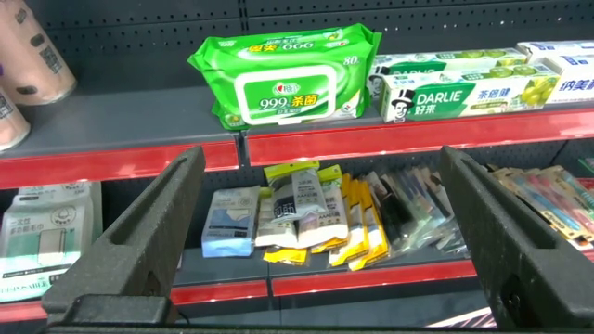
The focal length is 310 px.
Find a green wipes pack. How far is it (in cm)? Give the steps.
Position in the image: (285, 77)
Endpoints: (209, 84), (368, 70)
Apparent size = sqrt((368 - 209)^2 + (84 - 70)^2) = 160 px
True size: about 18.1 cm
Distance = focal length * true size / apparent size = 310 * 18.1 / 160 = 35.1 cm
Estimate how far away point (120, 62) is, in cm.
55.8
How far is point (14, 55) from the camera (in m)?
0.414
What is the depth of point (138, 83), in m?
0.505
